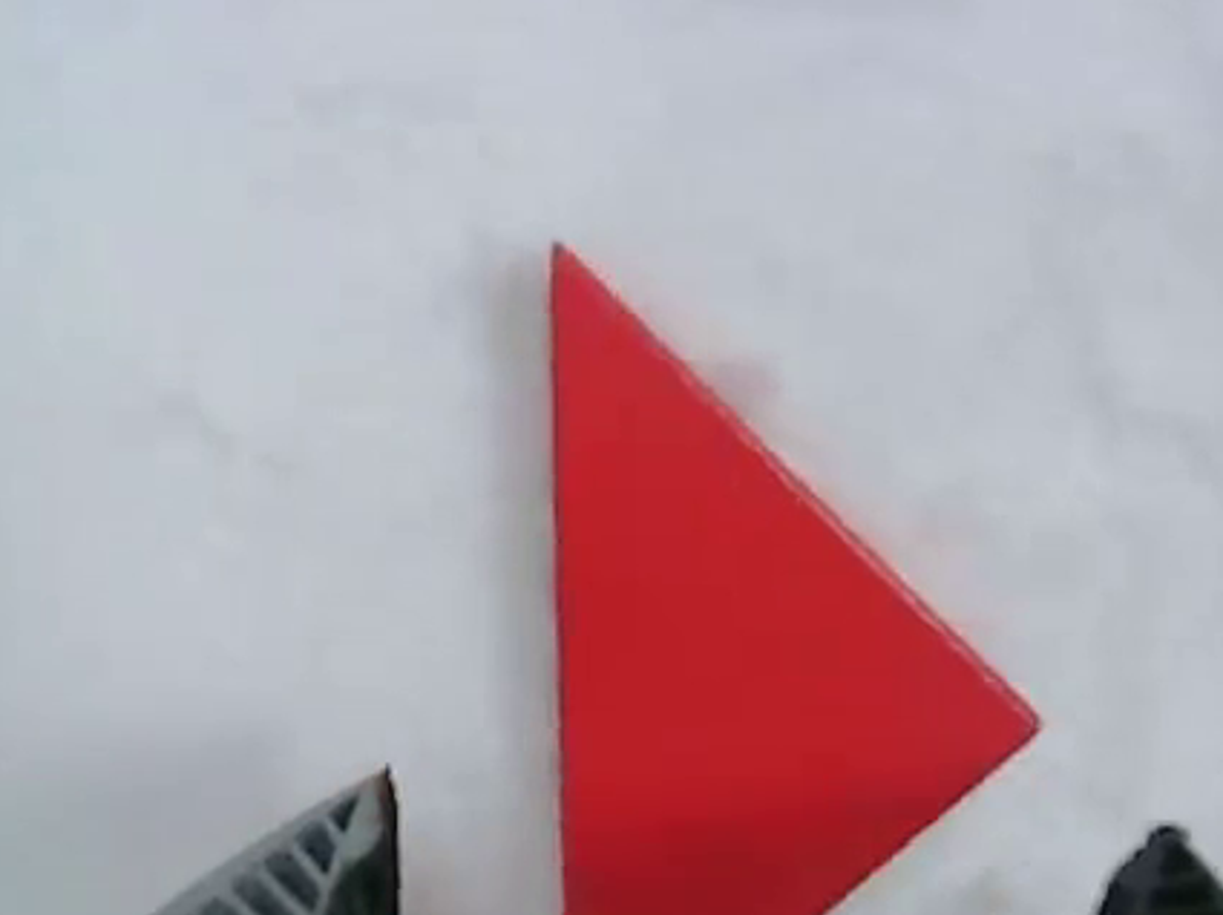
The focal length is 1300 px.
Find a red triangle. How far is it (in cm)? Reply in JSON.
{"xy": [712, 703], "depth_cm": 13.6}
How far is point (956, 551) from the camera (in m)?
0.14
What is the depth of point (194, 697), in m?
0.15
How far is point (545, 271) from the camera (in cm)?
13.4
